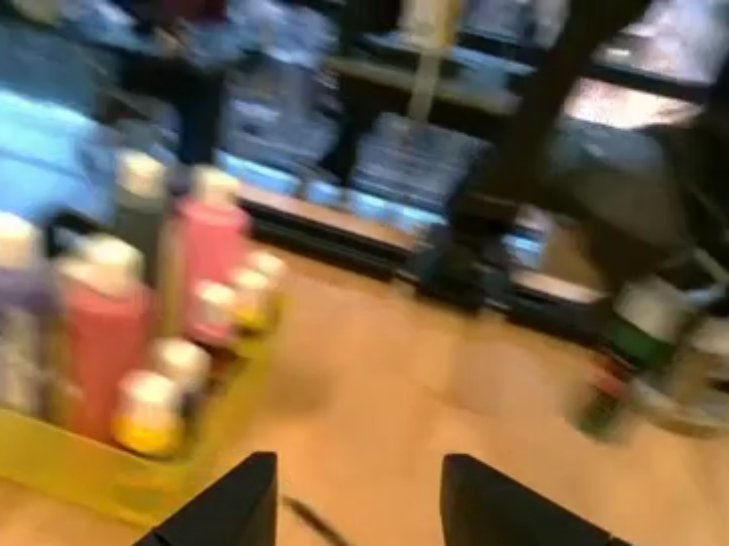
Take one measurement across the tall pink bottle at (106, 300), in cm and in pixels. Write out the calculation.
Actual size ~ 10.7 cm
Edge pixels: (102, 235), (114, 415)
Size in pixels = sqrt((114 - 102)**2 + (415 - 235)**2) = 180 px
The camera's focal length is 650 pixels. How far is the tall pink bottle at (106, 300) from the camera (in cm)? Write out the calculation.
Distance = focal length * actual size / size in pixels = 650 * 10.7 / 180 = 38.6 cm
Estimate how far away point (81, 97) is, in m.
3.650
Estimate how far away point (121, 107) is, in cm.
332.9
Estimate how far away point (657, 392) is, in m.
0.652
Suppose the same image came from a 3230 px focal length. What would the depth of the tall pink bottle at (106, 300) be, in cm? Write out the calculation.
Distance = focal length * actual size / size in pixels = 3230 * 10.7 / 180 = 192.0 cm
